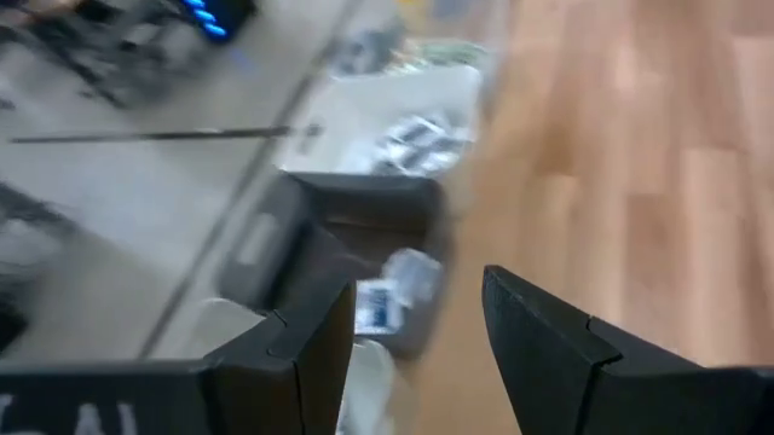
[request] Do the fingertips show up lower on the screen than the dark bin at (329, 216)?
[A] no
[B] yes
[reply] B
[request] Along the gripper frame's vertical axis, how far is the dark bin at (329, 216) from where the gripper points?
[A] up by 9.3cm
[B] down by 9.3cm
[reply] B
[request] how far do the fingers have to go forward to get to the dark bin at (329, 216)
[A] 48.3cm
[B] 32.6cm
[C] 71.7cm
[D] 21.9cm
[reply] B
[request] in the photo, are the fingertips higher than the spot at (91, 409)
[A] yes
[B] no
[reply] A
